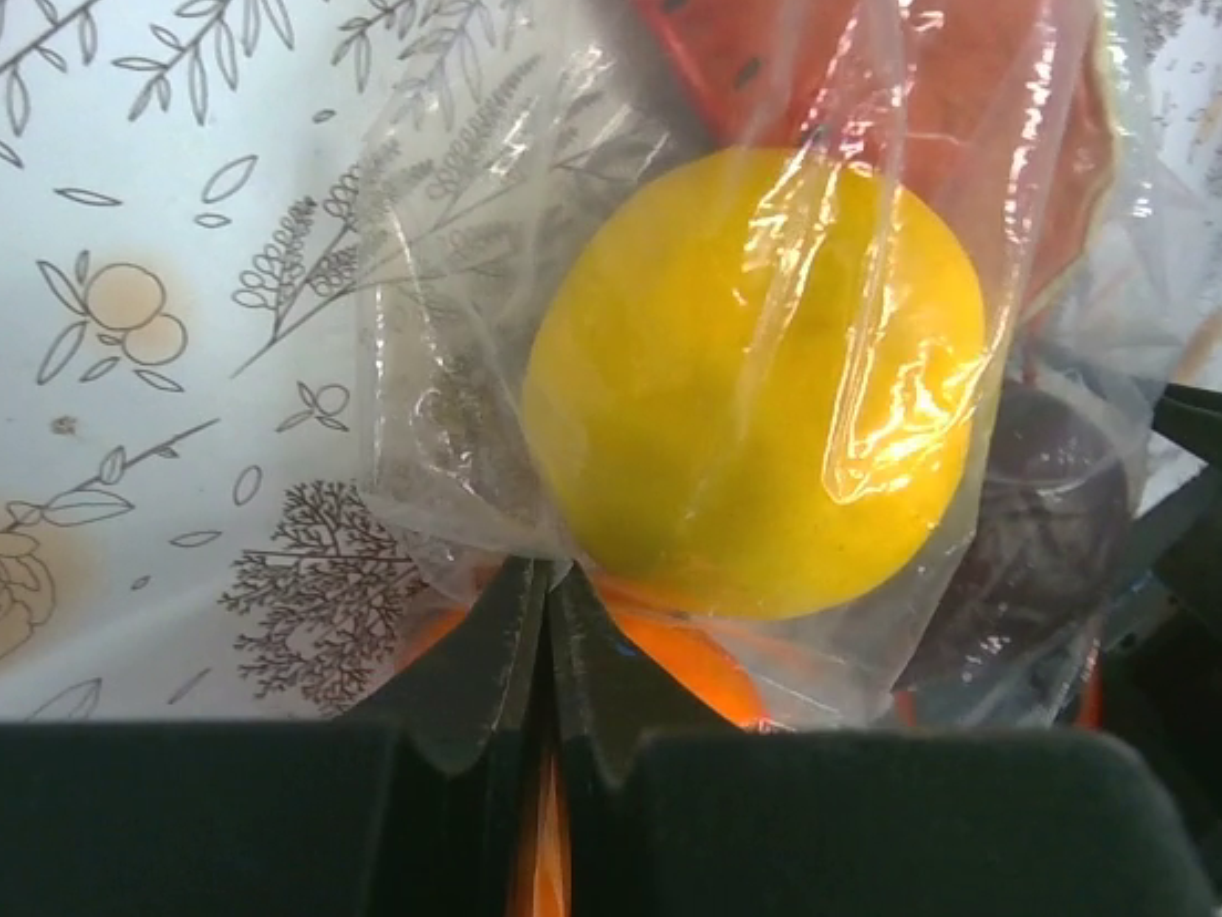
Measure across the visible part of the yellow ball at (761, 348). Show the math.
Real size ≈ 7.0 cm
Endpoints: (702, 609), (805, 156)
Size in pixels = √((805 − 702)² + (609 − 156)²) = 465 px
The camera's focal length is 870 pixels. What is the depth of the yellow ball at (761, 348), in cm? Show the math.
Distance from the camera = focal length × real size / size in pixels = 870 × 7.0 / 465 = 13.1 cm
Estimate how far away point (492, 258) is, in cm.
15.2
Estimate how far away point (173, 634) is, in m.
0.15
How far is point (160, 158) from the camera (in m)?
0.11
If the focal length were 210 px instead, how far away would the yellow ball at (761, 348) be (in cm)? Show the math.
Distance from the camera = focal length × real size / size in pixels = 210 × 7.0 / 465 = 3.2 cm
